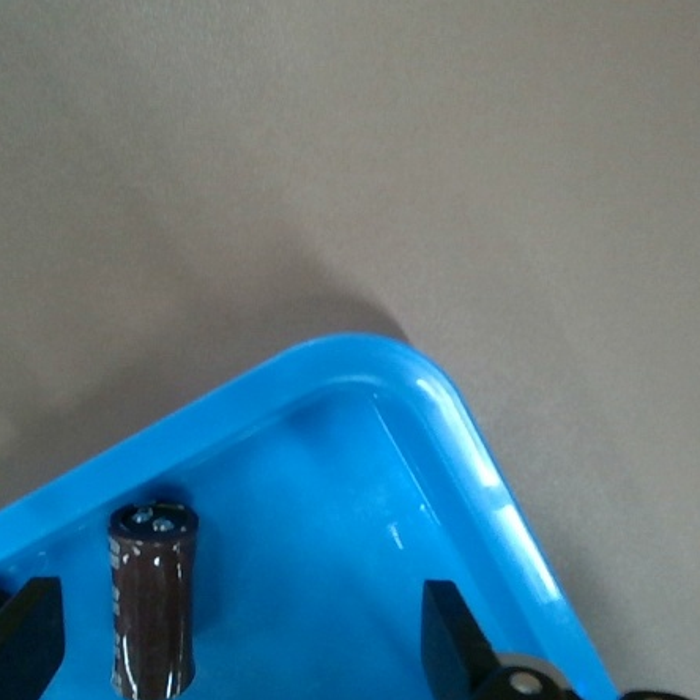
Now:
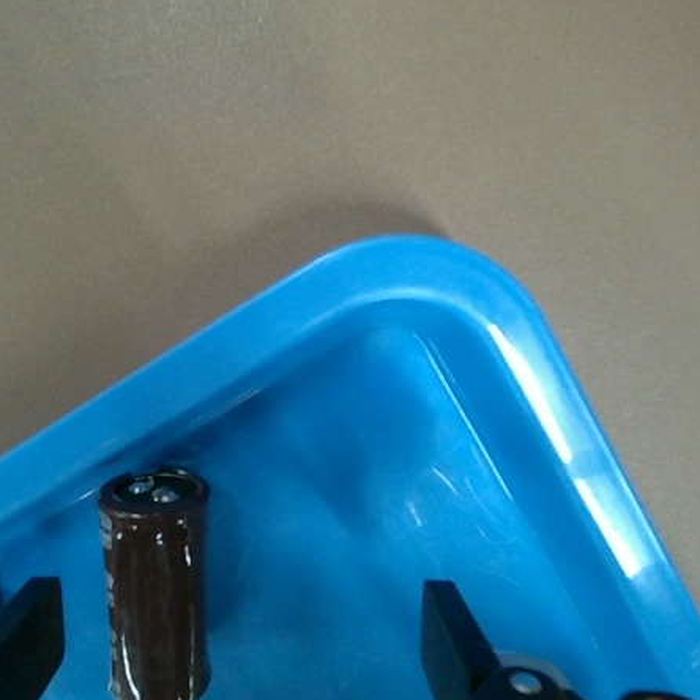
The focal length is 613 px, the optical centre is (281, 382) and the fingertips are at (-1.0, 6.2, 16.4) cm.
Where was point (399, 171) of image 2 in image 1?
[359, 269]
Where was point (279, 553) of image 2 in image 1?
[255, 572]
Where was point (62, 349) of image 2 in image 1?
[79, 402]
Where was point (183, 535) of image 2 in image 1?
[177, 558]
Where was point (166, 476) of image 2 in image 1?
[163, 507]
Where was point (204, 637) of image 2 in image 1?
[190, 639]
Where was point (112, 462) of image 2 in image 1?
[120, 499]
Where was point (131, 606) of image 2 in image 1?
[133, 614]
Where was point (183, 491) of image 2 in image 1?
[177, 520]
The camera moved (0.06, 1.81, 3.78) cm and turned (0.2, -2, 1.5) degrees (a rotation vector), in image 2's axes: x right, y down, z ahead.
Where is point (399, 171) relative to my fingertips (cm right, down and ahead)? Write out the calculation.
Match in image 1: (359, 269)
Lens distortion: small
Without the rotation = (359, 269) rotated by (-0.2, 2, -1.5) degrees = (378, 268)
Disparity in y = 268 - 171 = 97 px
Pixels from centre = 268 - 382 = -114 px
Depth = (focal length × move down - pixels from centre × move ahead) / disparity = (613 × 1.81 - (-114) × 3.78) / 97 = (1109.53 - (-430.92)) / 97 = 1540.45 / 97 = 15.9 cm
Right of the camera = (x - centre x) × depth / focal length = (399 - 281) × 15.9 / 613 = 3.1 cm
Down from the camera = (y - centre y) × depth / focal length = (171 - 382) × 15.9 / 613 = -5.5 cm
From the fingertips = (right, down, depth) - fingertips = (3.1, -5.5, 15.9) - (-1.0, 6.2, 16.4) = (4.1, -11.7, -0.5) cm
Between the fingers? no
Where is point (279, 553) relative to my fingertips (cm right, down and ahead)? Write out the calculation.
Match in image 1: (255, 572)
Lens distortion: small
Without the rotation = (255, 572) rotated by (-0.2, 2, -1.5) degrees = (281, 575)
Disparity in y = 575 - 553 = 22 px
Pixels from centre = 575 - 382 = 193 px
Depth = (focal length × move down - pixels from centre × move ahead) / disparity = (613 × 1.81 - 193 × 3.78) / 22 = (1109.53 - 729.54) / 22 = 379.99 / 22 = 17.3 cm
Right of the camera = (x - centre x) × depth / focal length = (279 - 281) × 17.3 / 613 = -0.1 cm
Down from the camera = (y - centre y) × depth / focal length = (553 - 382) × 17.3 / 613 = 4.8 cm
From the fingertips = (right, down, depth) - fingertips = (-0.1, 4.8, 17.3) - (-1.0, 6.2, 16.4) = (0.9, -1.4, 0.9) cm
Between the fingers? maybe
